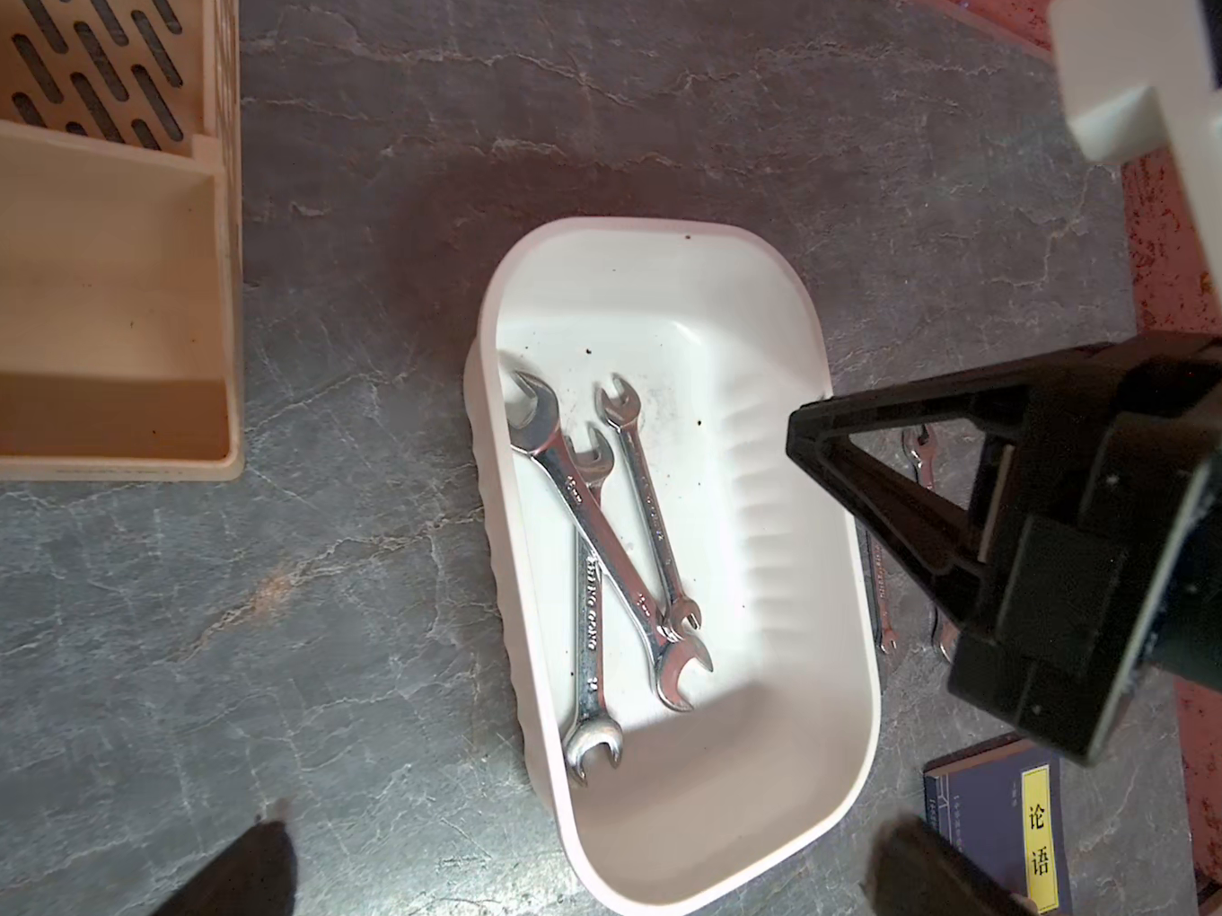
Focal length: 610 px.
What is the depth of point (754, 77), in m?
0.361
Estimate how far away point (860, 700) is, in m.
0.282
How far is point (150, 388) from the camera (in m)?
0.209
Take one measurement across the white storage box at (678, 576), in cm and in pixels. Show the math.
Real size ≈ 24.3 cm
Edges: (619, 219), (730, 889)
Size in the image = √((730 - 619)² + (889 - 219)²) = 679 px
